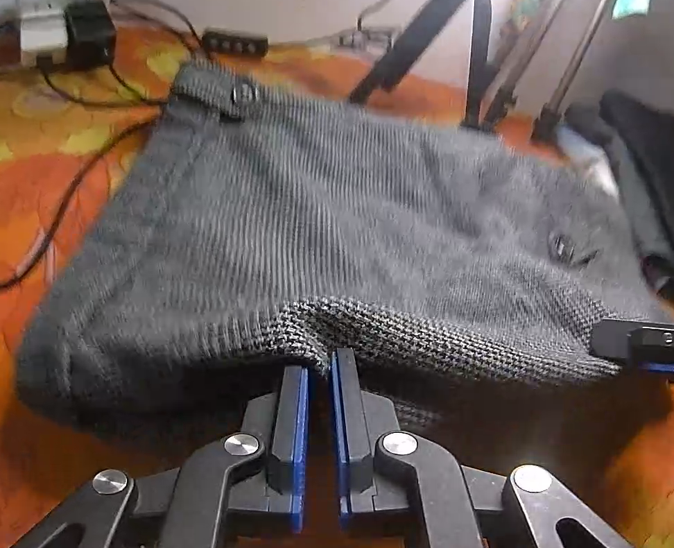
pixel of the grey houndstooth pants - 328,234
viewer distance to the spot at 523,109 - 53 cm
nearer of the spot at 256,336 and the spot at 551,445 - The spot at 256,336
